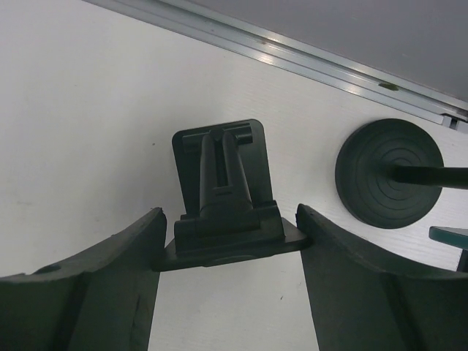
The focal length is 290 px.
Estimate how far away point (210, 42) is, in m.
0.294
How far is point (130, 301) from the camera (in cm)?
9.7
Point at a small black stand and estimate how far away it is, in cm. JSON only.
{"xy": [390, 173], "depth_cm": 27.8}
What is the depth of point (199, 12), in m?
0.302
